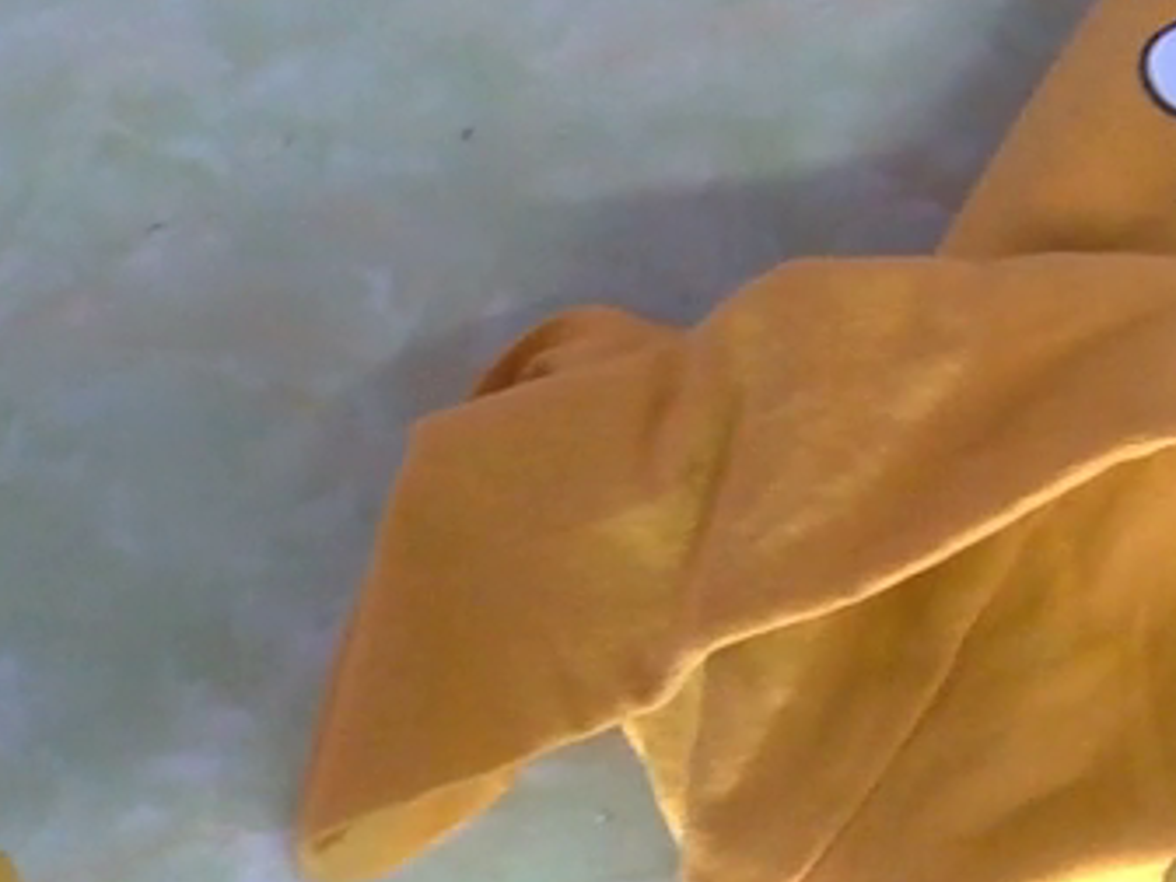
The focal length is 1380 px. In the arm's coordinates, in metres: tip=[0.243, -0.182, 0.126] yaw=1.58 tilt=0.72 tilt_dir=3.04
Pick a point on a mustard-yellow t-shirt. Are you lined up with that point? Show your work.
Mustard-yellow t-shirt: pixel (957, 586)
Spot straight below the gripper: (522, 771)
Error right in the image ≈ 0.048 m
Error up in the image ≈ 0.023 m
Image right, in the arm's axes = (cos(yaw), sin(yaw)) = (cos(1.58), sin(1.58)) = (-0.009, 1.000)
Image up, in the arm's axes = (-sin(yaw), cos(yaw)) = (-1.000, -0.009)
Move = error right * image right + error up * image up = 0.048 * (-0.009, 1.000) + 0.023 * (-1.000, -0.009) = (-0.023, 0.048) m
Goal = tip + move = (0.243, -0.182) + (-0.023, 0.048) = (0.220, -0.134) m
Length of the move = sqrt((-0.023)^2 + 0.048^2) = 0.053 m
Lined up (within 0.02 m)? 0.053 >= 0.02, so no
